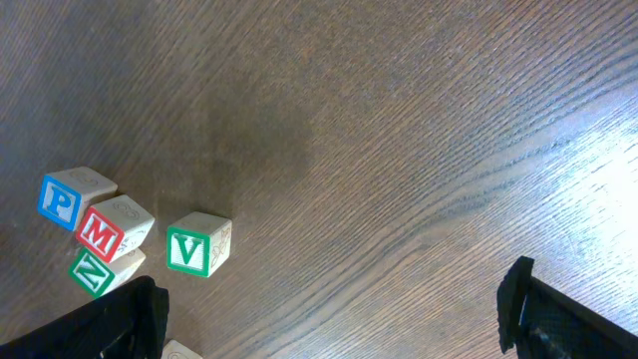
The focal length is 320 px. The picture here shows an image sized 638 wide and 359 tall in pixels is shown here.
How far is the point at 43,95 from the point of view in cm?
23.3

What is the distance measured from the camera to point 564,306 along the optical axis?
7.1cm

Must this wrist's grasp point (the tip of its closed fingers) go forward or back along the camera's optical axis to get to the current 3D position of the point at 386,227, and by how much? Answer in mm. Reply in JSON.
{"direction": "forward", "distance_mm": 109}

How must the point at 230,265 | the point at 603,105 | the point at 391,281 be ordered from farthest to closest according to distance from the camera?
1. the point at 230,265
2. the point at 391,281
3. the point at 603,105

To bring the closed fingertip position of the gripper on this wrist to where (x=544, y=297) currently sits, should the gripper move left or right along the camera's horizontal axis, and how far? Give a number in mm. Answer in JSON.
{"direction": "right", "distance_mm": 54}

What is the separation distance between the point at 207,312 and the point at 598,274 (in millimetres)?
259

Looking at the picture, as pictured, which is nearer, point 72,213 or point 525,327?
point 525,327

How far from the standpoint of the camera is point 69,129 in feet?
0.77

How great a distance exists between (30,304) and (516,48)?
0.42m

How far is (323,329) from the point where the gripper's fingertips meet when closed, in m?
0.15

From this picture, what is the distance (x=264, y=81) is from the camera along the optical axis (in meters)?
0.20

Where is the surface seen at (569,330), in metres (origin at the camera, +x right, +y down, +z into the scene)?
(0.053, 0.032, 0.067)

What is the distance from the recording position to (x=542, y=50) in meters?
0.17

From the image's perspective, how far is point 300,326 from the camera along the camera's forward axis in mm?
233

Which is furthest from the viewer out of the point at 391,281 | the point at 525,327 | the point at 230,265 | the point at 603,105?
the point at 230,265

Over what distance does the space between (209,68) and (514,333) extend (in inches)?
7.95

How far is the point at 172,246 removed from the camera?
20.3cm

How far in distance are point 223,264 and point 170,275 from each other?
4.7 centimetres

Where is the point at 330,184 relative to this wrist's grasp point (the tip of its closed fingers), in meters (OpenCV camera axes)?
(0.009, -0.031, 0.110)

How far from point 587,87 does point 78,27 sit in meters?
0.31

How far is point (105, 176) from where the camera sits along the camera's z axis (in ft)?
0.78

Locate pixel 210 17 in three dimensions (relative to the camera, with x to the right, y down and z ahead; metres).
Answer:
(-0.064, -0.098, 0.196)

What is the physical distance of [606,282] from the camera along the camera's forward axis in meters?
0.18

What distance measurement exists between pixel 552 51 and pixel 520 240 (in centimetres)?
10.5

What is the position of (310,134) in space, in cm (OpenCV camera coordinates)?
(-0.3, -2.7, 20.0)

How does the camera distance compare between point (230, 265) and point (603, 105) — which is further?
point (230, 265)
